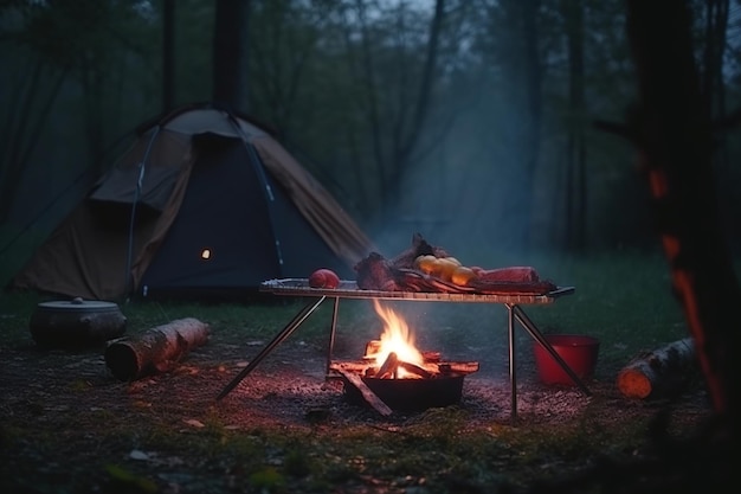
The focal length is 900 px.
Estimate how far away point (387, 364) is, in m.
5.734
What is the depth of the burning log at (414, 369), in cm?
572.7
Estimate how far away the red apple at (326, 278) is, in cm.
558.2
